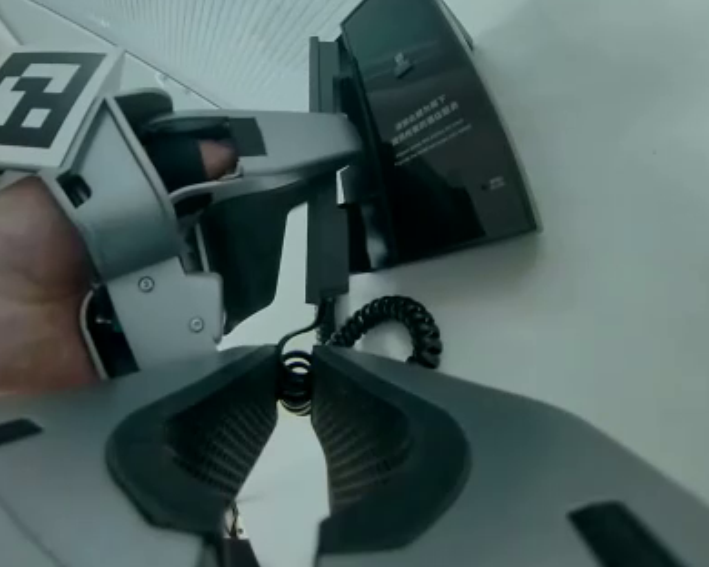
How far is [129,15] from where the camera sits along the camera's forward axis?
361 millimetres

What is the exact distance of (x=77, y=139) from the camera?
0.050 metres

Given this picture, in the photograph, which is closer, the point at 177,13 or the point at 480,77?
the point at 480,77

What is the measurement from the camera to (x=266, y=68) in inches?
20.77

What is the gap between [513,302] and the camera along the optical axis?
0.427 feet

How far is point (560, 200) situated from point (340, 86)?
15.4cm

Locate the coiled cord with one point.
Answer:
[422,328]

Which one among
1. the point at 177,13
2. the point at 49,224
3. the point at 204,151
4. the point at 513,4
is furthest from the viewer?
the point at 177,13

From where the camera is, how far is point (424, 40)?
0.374ft

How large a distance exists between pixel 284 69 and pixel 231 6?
0.199 metres

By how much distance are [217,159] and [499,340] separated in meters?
0.149

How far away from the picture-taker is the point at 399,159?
0.138 metres

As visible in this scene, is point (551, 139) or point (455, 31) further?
point (551, 139)

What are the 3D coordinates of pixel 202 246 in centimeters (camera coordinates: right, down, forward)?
(-7.8, -1.7, 12.7)

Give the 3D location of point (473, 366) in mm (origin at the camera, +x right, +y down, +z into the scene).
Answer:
(58, 42, 136)

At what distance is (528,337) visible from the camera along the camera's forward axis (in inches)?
4.77

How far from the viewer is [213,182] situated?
0.294 feet

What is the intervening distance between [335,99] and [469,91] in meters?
0.094
